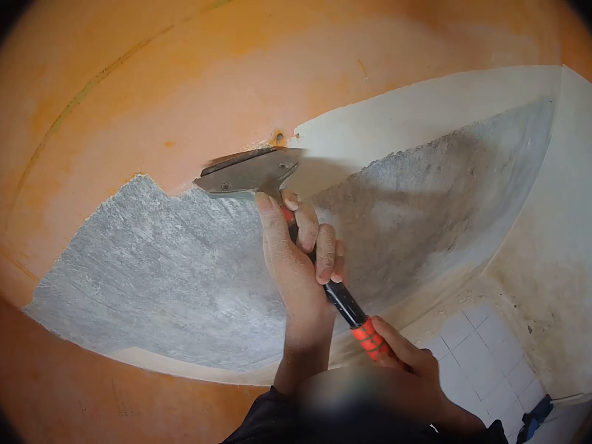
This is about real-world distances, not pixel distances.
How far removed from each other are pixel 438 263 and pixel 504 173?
0.416 meters

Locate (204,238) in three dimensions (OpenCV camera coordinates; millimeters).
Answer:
(-123, 22, 287)

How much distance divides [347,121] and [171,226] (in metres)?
0.247

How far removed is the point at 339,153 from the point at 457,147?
0.262 m

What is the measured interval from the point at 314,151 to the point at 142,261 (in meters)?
0.278

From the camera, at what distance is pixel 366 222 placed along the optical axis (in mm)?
382

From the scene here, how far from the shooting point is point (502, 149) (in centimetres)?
39.9

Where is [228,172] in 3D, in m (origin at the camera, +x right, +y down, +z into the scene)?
(-0.065, -0.049, 0.212)

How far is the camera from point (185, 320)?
1.327 ft

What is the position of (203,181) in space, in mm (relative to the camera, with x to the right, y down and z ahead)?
(-89, -39, 205)

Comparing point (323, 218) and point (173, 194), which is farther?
point (323, 218)

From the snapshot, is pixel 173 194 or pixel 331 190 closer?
pixel 173 194

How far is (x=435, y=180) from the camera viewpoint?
37.6cm

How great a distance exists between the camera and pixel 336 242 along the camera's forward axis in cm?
21.3

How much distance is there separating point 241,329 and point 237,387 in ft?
2.584

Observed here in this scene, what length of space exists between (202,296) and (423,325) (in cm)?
199.0

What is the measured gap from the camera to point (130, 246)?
0.246 metres

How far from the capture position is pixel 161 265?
28.9 cm

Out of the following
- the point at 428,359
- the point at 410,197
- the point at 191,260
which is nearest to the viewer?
the point at 428,359

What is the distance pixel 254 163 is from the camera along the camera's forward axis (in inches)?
8.71

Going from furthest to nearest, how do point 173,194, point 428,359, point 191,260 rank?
point 191,260, point 173,194, point 428,359

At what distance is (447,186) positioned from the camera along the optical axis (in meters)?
0.408
